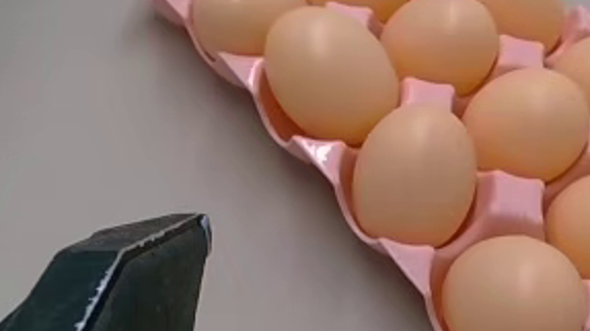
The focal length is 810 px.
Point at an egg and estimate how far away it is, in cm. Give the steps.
Pixel: (332, 77)
Opposite edges: (277, 21), (377, 121)
Span in pixels = √((377 − 277)² + (121 − 21)²) = 141 px
Real span ≈ 4.8 cm
Depth = focal length × real span ÷ span in pixels = 810 × 4.8 ÷ 141 = 27.6 cm
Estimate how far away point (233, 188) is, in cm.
28.5
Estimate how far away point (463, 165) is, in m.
0.25
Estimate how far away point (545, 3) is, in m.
0.31
